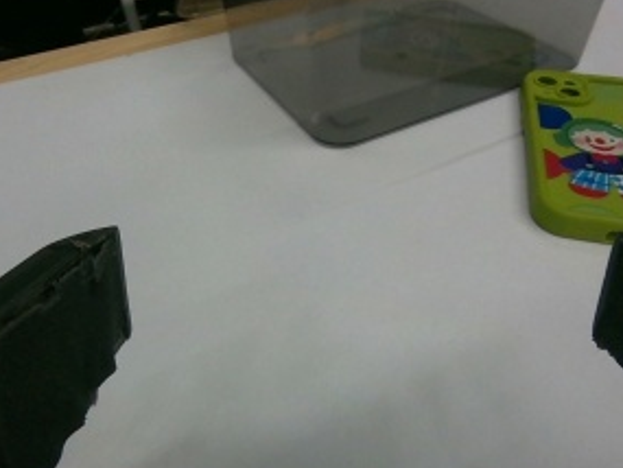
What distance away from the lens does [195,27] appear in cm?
42.1

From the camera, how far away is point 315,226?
0.24 meters

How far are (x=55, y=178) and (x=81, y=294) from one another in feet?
0.76

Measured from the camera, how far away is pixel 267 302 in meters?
0.20

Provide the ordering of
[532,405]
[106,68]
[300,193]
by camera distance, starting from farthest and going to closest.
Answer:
[106,68], [300,193], [532,405]

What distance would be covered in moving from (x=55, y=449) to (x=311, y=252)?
0.538ft

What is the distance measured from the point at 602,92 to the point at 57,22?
162.1 centimetres

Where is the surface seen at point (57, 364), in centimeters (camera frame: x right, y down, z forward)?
(-3.6, 1.8, 6.7)

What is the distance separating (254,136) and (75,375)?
23.9cm

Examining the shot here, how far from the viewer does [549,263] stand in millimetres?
215

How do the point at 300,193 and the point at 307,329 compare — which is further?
the point at 300,193

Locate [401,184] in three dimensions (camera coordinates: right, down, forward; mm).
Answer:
(49, -27, 258)

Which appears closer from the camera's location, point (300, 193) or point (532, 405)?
point (532, 405)

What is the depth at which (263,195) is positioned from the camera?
0.26m

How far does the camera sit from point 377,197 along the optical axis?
0.25 metres

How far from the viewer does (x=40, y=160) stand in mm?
285

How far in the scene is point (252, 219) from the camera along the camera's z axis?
243mm

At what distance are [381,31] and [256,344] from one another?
0.548 feet

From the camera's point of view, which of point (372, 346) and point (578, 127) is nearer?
point (372, 346)

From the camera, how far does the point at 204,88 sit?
1.118 ft

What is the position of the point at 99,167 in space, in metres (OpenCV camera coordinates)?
(-0.124, -0.039, 0.279)

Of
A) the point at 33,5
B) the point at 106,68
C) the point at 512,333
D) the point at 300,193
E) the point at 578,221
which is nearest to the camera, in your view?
the point at 512,333

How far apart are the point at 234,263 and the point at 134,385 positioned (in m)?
0.07
